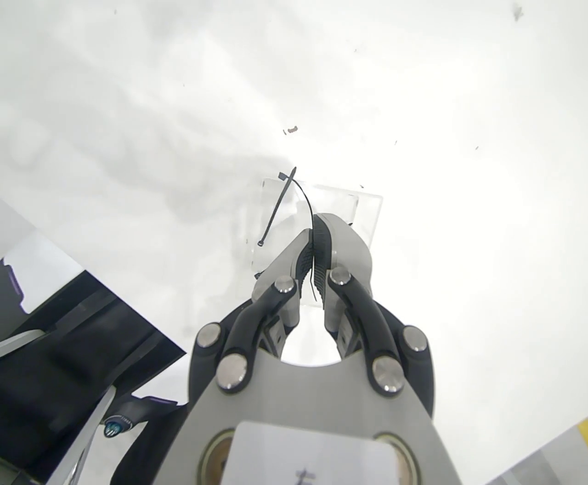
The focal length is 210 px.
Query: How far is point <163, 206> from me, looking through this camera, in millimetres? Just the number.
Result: 171
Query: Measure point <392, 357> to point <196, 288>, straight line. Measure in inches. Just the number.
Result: 7.2
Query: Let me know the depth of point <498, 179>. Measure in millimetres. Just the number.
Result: 193
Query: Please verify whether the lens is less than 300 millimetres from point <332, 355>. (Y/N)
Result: Y
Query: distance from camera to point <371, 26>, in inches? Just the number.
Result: 6.2
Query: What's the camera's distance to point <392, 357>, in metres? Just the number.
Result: 0.060
